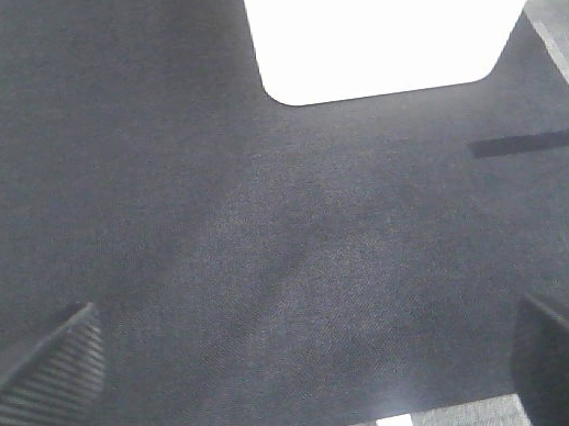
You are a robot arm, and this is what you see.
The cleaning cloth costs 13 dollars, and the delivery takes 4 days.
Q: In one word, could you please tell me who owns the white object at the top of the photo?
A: Unknown
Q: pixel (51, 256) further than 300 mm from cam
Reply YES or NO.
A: YES
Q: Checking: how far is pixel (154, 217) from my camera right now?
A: ~439 mm
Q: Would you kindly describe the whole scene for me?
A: A dark grey surface fills most of the view, with a plain white object with rounded corners at the top and a darker strip on the right. Dark gripper fingers show at the lower left and lower right corners. A lighter grey, textured area is visible at the upper right and along the bottom edge.
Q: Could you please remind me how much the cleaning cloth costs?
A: The cleaning cloth costs 13 dollars.
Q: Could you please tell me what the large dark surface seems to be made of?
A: Woven fabric
